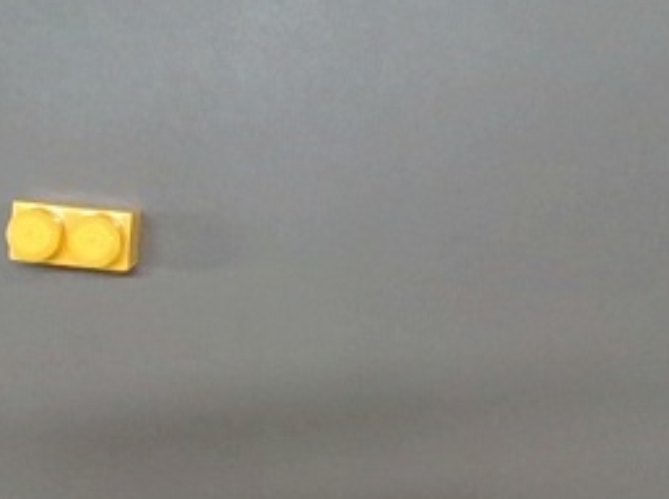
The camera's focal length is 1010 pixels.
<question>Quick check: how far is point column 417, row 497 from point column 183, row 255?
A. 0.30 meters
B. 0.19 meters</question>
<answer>B</answer>
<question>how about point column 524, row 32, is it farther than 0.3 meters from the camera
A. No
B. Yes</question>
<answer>B</answer>
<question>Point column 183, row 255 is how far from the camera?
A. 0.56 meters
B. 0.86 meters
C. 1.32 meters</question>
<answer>A</answer>
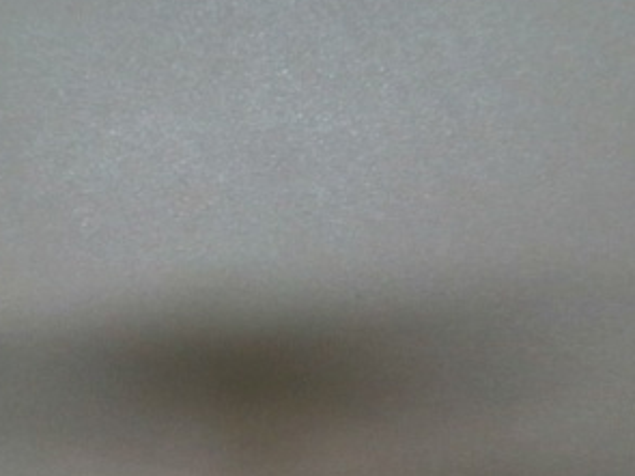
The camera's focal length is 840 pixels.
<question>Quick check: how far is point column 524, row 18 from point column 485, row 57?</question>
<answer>0.01 meters</answer>
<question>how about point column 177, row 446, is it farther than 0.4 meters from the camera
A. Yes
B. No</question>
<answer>B</answer>
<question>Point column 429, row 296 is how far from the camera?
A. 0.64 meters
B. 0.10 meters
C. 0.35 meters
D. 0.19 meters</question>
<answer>D</answer>
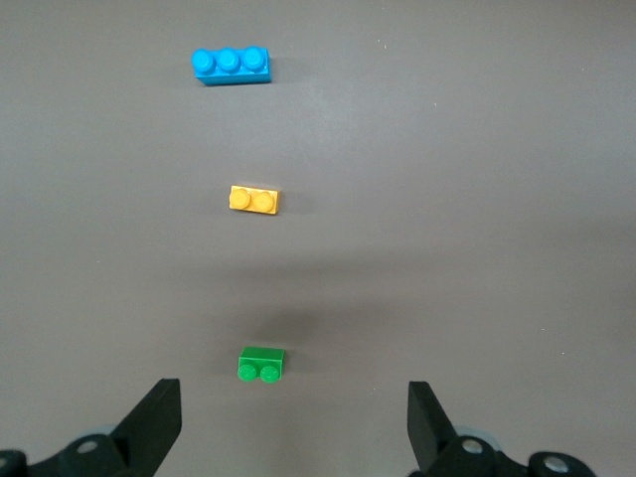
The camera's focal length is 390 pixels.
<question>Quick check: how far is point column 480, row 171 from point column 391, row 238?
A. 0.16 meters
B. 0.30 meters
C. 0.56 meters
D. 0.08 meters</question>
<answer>A</answer>
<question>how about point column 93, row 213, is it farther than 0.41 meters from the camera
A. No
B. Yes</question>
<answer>B</answer>
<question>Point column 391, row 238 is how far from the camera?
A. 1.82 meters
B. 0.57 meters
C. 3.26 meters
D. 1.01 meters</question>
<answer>B</answer>
